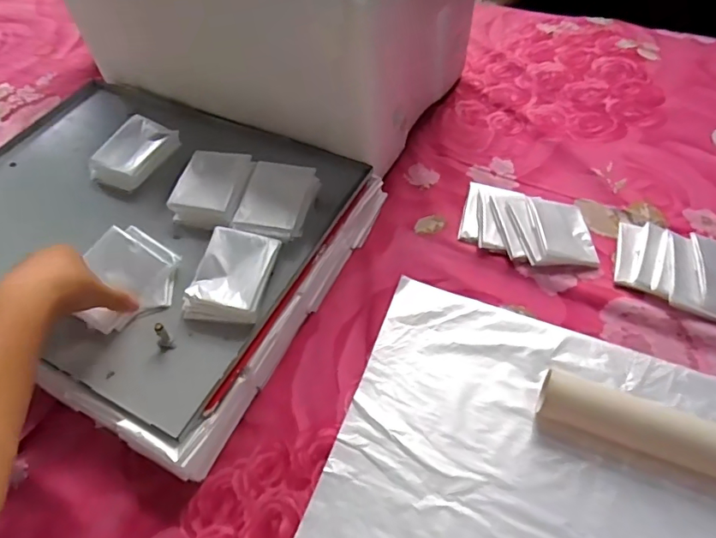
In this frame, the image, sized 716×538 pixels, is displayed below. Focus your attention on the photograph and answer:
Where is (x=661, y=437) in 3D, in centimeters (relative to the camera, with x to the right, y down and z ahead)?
(24.5, 13.6, 40.7)

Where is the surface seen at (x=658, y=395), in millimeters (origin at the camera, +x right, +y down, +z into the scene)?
(259, 109, 435)

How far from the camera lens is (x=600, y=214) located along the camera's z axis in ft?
1.830

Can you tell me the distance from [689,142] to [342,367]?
1.688 feet

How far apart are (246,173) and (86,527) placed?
0.348m

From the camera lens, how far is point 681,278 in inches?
19.12

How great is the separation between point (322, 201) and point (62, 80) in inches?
21.05

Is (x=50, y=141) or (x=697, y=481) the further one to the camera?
(x=50, y=141)

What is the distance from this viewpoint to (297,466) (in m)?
0.417

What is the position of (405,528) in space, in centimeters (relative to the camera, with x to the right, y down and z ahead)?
(3.6, 19.9, 38.7)

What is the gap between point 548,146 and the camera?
0.623 metres

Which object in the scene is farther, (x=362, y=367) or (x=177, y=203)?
(x=177, y=203)

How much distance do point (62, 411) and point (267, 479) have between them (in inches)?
7.98

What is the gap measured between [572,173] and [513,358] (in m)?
0.261

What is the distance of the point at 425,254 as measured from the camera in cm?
53.6

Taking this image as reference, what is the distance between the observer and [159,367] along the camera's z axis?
43.5 centimetres

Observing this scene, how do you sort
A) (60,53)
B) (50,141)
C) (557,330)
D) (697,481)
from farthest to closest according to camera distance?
(60,53) > (50,141) > (557,330) > (697,481)

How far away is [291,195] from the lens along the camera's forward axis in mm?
518

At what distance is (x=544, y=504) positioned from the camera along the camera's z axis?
0.393 metres

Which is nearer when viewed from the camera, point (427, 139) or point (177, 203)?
point (177, 203)

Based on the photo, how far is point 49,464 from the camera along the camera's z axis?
17.05 inches

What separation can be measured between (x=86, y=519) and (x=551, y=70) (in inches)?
29.74

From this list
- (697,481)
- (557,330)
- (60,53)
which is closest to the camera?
(697,481)
